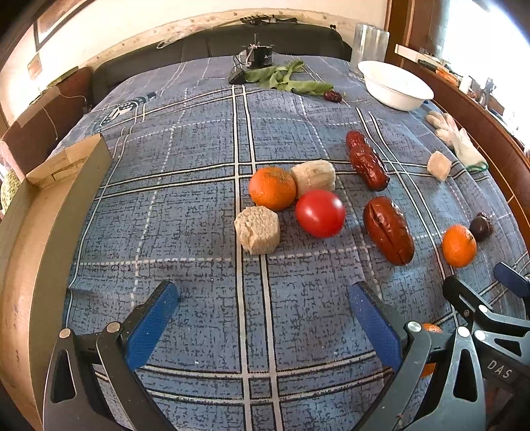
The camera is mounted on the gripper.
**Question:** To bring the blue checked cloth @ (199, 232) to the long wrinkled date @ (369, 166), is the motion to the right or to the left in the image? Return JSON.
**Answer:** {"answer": "right"}

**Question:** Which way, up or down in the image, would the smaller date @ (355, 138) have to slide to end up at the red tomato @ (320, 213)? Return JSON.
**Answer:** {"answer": "down"}

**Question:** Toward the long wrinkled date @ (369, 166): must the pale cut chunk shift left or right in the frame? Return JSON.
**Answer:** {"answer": "right"}

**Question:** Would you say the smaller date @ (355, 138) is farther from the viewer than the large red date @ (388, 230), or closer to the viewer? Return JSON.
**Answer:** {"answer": "farther"}

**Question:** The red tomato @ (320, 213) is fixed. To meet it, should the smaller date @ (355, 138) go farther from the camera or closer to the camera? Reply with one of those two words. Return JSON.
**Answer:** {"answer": "closer"}

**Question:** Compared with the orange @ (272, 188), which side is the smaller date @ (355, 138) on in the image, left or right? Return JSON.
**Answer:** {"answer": "right"}

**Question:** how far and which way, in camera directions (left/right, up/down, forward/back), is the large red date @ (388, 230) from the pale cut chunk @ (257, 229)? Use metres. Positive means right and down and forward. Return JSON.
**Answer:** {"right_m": 0.079, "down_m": 0.001, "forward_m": -0.008}

